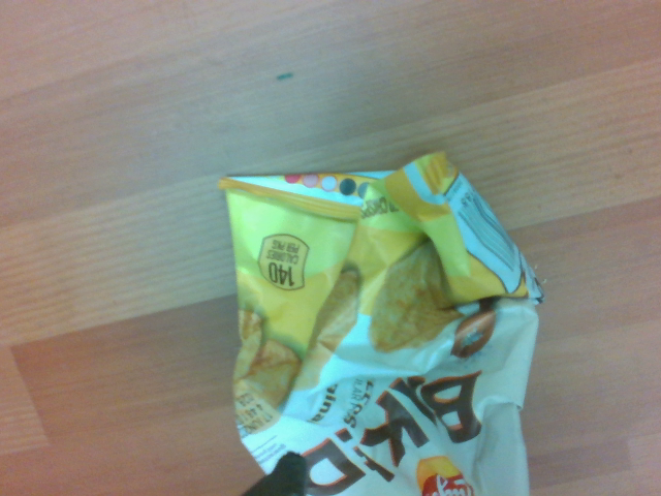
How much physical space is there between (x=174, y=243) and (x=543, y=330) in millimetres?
134

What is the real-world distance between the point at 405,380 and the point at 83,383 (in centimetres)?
12.6

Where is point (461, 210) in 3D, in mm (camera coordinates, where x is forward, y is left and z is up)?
(161, -33, 8)

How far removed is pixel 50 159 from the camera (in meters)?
0.220

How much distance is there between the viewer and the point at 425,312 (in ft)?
0.617

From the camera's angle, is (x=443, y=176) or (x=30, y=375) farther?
(x=30, y=375)

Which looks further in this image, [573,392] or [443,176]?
[573,392]

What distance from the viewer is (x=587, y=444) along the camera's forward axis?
22.9 cm

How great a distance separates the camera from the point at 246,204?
0.700 feet

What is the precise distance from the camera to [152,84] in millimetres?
212

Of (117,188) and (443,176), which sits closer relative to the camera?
(443,176)

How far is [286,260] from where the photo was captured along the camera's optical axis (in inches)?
8.21

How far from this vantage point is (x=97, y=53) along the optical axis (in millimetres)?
211

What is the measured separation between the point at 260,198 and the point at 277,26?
5.7 cm

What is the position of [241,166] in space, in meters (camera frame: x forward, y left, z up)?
(0.216, 0.031, 0.026)

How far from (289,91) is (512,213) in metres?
0.085

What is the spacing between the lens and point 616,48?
19.9cm

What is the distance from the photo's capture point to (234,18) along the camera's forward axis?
0.206 m

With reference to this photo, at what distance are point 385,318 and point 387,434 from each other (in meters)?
0.045

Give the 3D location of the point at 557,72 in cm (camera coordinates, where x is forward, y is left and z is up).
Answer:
(20.2, -7.2, 5.4)

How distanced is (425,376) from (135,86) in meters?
0.134
